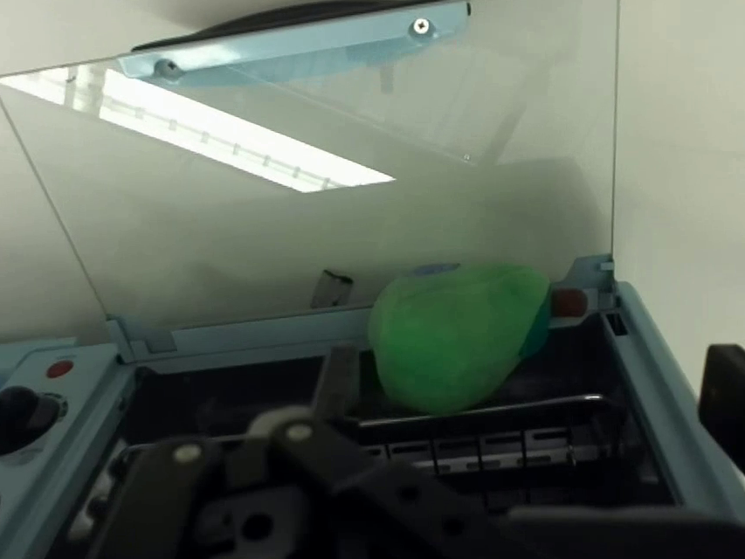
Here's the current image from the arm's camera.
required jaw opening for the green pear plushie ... 3 in
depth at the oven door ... 14 in
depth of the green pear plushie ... 10 in
